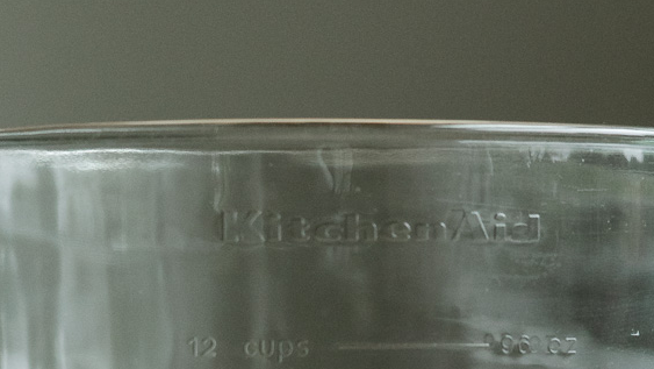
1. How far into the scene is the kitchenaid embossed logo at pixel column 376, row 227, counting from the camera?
63.2 cm
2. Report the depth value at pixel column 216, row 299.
63.6 cm
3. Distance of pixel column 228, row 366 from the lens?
63.6 cm
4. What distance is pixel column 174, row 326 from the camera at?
63.8 cm
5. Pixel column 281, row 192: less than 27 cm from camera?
no
